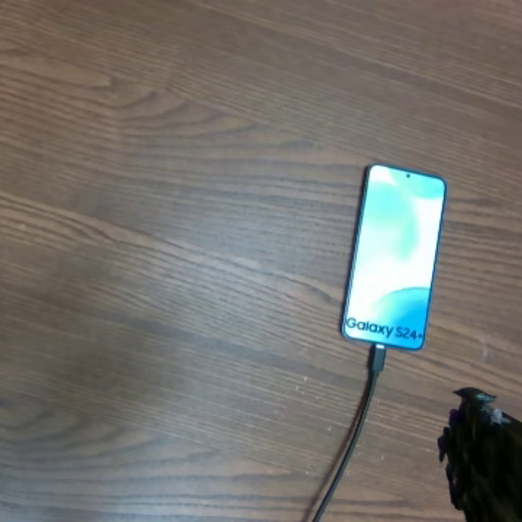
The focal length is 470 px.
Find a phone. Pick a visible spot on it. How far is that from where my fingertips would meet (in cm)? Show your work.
Where the fingertips would meet: at (187, 428), depth ≈ 9.5 cm
Phone: at (389, 292), depth ≈ 41.2 cm
Ahead = object depth - fingertip depth = 41.2 - 9.5 = 31.7 cm
Right of the fingertips ≈ 17.3 cm
Down from the fingertips ≈ -0.7 cm
Straight-line distance = √(ahead² + right² + down²) = √(31.7² + 17.3² + (-0.7)²) = 36.1 cm
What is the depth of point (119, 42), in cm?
40.9
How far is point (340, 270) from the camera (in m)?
0.417
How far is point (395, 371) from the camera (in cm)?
41.7
